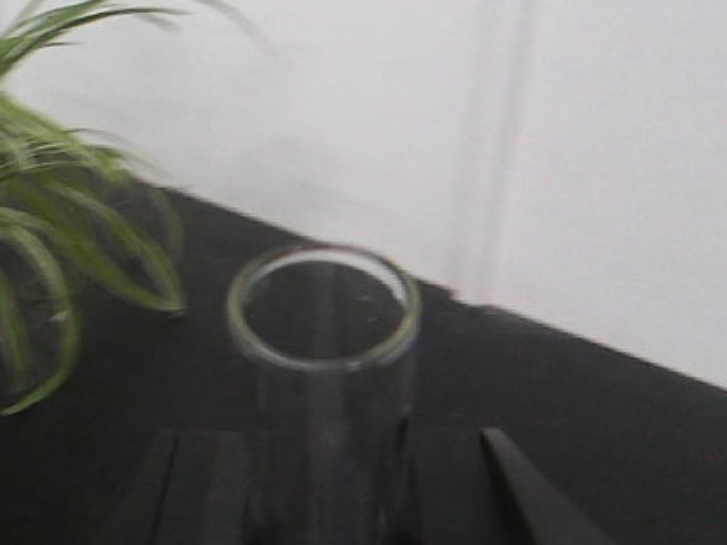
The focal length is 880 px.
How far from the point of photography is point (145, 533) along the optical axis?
98mm

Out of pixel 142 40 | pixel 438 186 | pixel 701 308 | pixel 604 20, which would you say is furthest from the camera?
pixel 142 40

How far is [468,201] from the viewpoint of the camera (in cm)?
84.2

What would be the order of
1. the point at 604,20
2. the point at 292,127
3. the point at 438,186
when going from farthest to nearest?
1. the point at 292,127
2. the point at 438,186
3. the point at 604,20

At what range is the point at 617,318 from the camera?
2.646 ft

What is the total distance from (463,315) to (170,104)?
0.437 meters

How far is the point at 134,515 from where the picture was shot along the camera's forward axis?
0.329ft

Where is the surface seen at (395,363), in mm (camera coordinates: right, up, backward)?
(3, -10, -96)

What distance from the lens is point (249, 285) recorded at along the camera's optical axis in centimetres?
9.9

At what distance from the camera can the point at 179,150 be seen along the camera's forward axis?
1047 millimetres

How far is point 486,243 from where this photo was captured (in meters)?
0.849

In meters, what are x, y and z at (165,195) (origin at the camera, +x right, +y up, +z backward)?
(-0.242, 0.094, -1.067)

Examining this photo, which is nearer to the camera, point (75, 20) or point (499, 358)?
point (75, 20)

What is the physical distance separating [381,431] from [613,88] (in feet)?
2.241

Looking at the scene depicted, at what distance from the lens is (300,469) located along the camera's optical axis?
0.099 metres

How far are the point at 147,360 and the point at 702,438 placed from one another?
0.458 meters

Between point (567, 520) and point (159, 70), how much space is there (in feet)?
3.256

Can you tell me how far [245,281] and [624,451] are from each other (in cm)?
64.5

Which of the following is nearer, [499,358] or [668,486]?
[668,486]

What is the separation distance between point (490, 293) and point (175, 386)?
0.322 meters

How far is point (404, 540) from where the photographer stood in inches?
3.97

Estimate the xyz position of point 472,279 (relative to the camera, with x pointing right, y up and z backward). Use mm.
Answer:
(106, -7, -870)

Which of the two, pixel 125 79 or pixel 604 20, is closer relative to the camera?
pixel 604 20
